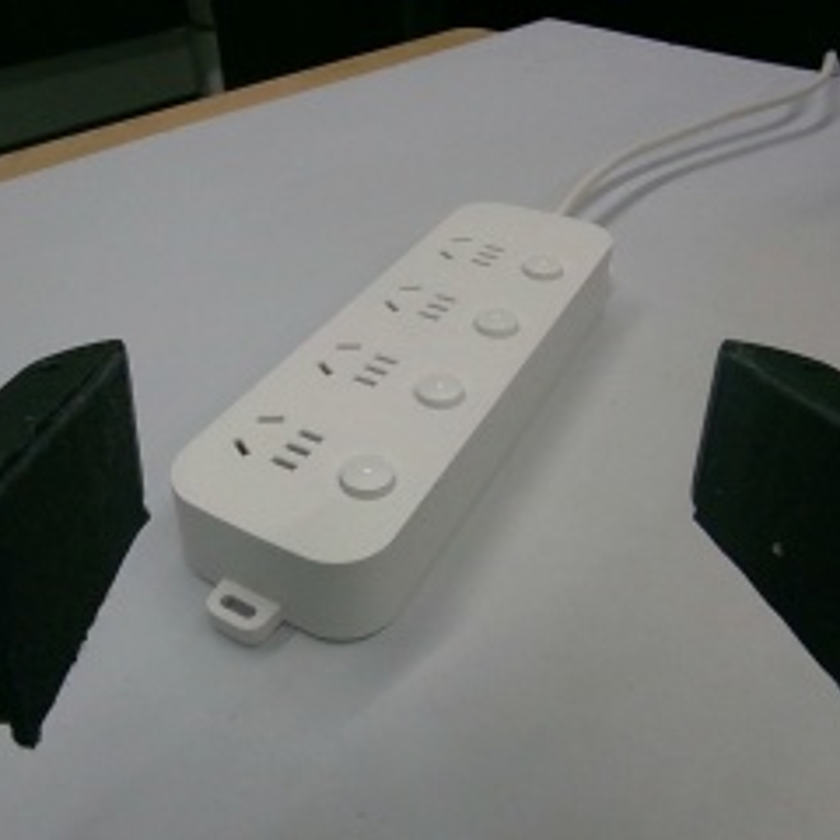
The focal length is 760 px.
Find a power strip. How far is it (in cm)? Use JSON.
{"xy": [327, 481], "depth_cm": 20.3}
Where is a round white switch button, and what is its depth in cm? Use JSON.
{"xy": [498, 323], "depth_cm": 25.6}
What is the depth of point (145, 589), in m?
0.21
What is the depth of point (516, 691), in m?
0.19
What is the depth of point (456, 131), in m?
0.49
